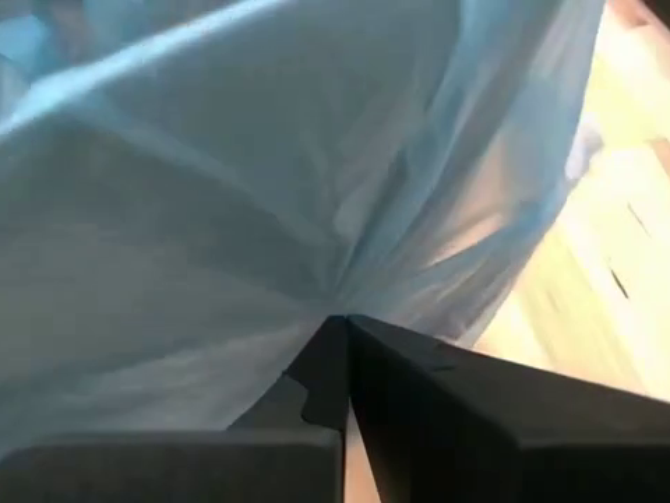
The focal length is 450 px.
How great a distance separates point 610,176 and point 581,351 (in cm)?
12.2

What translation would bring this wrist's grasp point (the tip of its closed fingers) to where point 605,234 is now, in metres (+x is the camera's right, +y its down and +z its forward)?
(0.160, -0.030, 0.175)

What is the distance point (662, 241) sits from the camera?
0.278 m

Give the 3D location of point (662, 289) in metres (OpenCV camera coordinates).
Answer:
(0.182, 0.021, 0.264)

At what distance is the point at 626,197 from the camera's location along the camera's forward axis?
29.5cm

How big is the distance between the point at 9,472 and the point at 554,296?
0.920 ft

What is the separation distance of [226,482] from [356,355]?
0.049 m

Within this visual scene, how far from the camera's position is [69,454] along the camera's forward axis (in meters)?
0.034

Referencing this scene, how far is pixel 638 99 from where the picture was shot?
1.084ft

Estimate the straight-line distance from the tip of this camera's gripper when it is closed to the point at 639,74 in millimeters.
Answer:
350

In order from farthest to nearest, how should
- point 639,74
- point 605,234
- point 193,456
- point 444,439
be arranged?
point 639,74
point 605,234
point 444,439
point 193,456

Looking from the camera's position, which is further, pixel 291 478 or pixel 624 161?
pixel 624 161

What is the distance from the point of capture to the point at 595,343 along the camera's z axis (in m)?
0.255

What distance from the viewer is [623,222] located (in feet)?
0.941

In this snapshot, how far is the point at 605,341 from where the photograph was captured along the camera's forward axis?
254 millimetres

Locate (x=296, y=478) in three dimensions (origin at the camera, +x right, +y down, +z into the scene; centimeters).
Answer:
(-0.3, 1.8, 3.6)

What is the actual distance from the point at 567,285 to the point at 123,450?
281 millimetres

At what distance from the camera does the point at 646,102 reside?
12.95 inches

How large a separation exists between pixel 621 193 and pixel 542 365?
12.8 centimetres

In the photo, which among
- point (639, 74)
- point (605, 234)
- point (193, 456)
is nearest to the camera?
point (193, 456)

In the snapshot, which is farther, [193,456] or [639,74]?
[639,74]

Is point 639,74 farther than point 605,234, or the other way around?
point 639,74

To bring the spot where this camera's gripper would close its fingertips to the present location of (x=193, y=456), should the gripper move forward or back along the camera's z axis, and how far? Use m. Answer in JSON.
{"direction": "back", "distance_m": 0.075}

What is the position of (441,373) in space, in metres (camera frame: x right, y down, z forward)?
(0.014, 0.016, 0.062)

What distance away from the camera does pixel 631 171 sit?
30.4 centimetres

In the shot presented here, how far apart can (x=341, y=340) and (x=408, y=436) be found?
34mm
